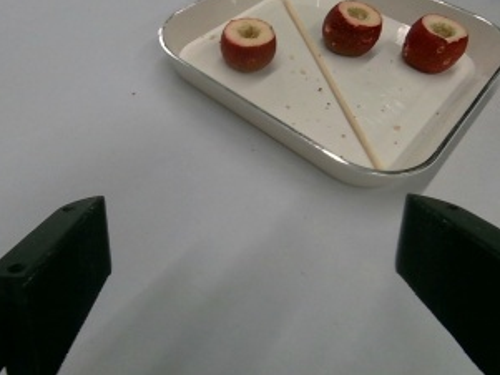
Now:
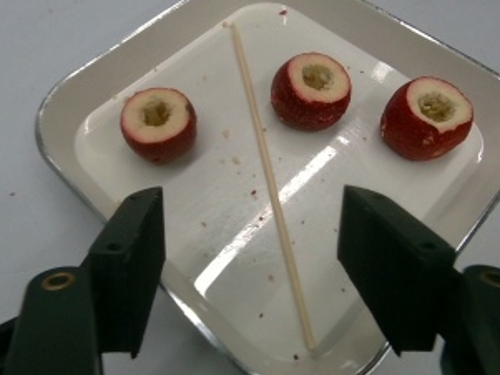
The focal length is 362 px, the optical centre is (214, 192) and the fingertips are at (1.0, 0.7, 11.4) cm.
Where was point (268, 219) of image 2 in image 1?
[334, 104]
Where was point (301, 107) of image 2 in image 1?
[350, 30]
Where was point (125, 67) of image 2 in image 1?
[214, 13]
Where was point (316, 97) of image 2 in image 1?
[361, 23]
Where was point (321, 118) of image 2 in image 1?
[363, 40]
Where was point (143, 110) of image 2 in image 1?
[238, 30]
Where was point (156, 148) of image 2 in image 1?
[251, 54]
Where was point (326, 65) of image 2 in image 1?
[362, 8]
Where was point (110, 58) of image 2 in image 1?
[205, 4]
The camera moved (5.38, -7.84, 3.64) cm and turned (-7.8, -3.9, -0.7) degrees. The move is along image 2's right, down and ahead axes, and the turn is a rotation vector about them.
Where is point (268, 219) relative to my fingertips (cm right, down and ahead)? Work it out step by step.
Match in image 1: (334, 104)
Lens distortion: small
With the camera's turn undone = (334, 104) rotated by (7.8, 3.9, 0.7) degrees = (370, 48)
Disparity in y = 48 − 219 = -171 px
Pixels from centre = 48 − 192 = -144 px
Depth = (focal length × move down − pixels from centre × move ahead) / disparity = (362 × (-7.84) − (-144) × 3.64) / (-171) = (-2838.08 − (-524.16)) / (-171) = -2313.92 / (-171) = 13.5 cm
Right of the camera = (x − centre x) × depth / focal length = (268 − 214) × 13.5 / 362 = 2.0 cm
Down from the camera = (y − centre y) × depth / focal length = (219 − 192) × 13.5 / 362 = 1.0 cm
Offset = (right, down, depth) − fingertips = (2.0, 1.0, 13.5) − (1.0, 0.7, 11.4) = (1.0, 0.3, 2.1) cm
Between the fingers? no
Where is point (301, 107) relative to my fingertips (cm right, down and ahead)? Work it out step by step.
Match in image 1: (350, 30)
Lens distortion: small
With the camera's turn undone = (350, 30) rotated by (7.8, 3.9, 0.7) degrees = (393, -38)
Disparity in y = -38 − 107 = -145 px
Pixels from centre = -38 − 192 = -230 px
Depth = (focal length × move down − pixels from centre × move ahead) / disparity = (362 × (-7.84) − (-230) × 3.64) / (-145) = (-2838.08 − (-837.2)) / (-145) = -2000.88 / (-145) = 13.8 cm
Right of the camera = (x − centre x) × depth / focal length = (301 − 214) × 13.8 / 362 = 3.3 cm
Down from the camera = (y − centre y) × depth / focal length = (107 − 192) × 13.8 / 362 = -3.2 cm
Offset = (right, down, depth) − fingertips = (3.3, -3.2, 13.8) − (1.0, 0.7, 11.4) = (2.3, -3.9, 2.4) cm
Between the fingers? no
